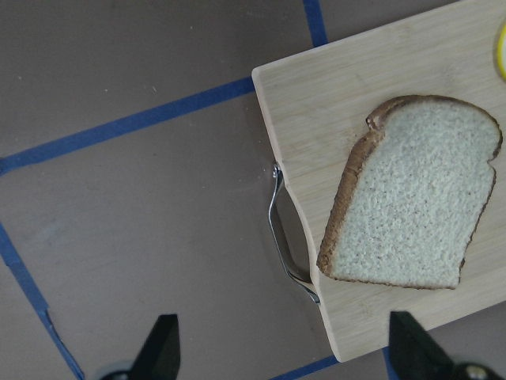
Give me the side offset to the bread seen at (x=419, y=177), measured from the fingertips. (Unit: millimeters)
Approximately 96 mm right.
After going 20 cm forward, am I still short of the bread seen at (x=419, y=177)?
no
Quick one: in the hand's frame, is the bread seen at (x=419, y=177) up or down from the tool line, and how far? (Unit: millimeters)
Go 56 mm up.
